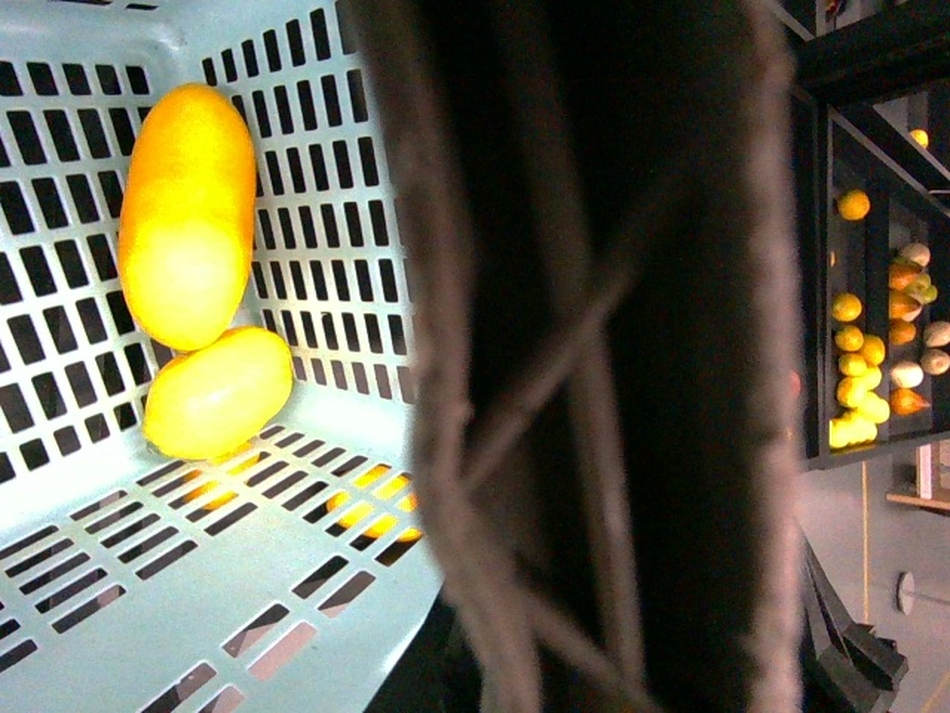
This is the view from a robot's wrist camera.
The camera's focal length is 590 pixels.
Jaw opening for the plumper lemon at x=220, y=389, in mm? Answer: 54 mm
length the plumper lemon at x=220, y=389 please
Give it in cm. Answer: 8.1 cm
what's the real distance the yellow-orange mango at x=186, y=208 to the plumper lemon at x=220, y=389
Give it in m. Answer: 0.087 m
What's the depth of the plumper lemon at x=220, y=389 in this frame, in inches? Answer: 11.3 in
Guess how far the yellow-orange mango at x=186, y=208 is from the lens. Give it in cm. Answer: 25.1 cm
